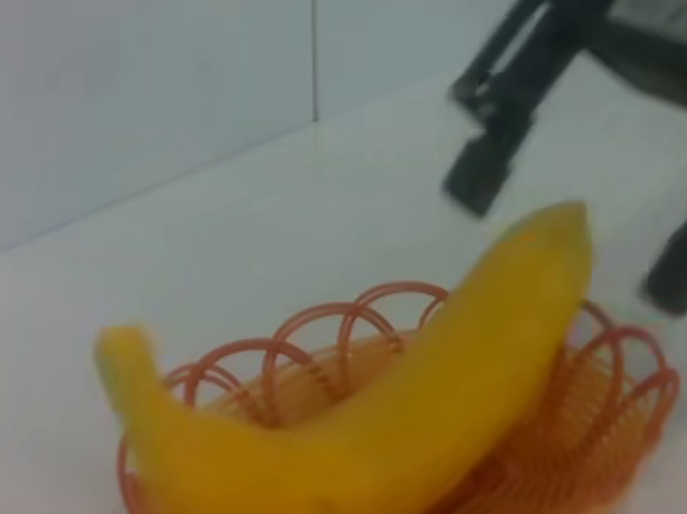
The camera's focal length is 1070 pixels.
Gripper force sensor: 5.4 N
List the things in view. Banana, woven basket, gripper fingers, white surface, pale wall
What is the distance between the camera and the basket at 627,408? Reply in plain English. 33.4 centimeters from the camera.
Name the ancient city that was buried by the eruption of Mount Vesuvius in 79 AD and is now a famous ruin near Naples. Pompeii
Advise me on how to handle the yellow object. Grip it gently around the middle to avoid bruising.
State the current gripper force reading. 5.4 N
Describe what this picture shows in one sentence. A yellow banana sits at a woven basket with a looped rim on a white surface, with dark gripper fingers at the edge of the view.
